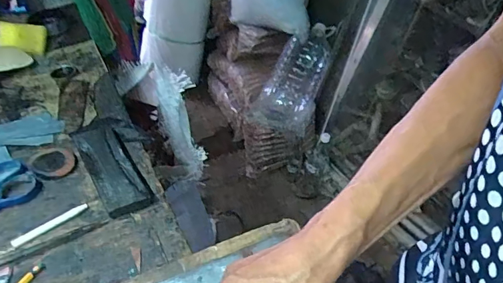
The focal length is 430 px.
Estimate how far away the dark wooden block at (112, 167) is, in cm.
57.1
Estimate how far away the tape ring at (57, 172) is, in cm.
56.2
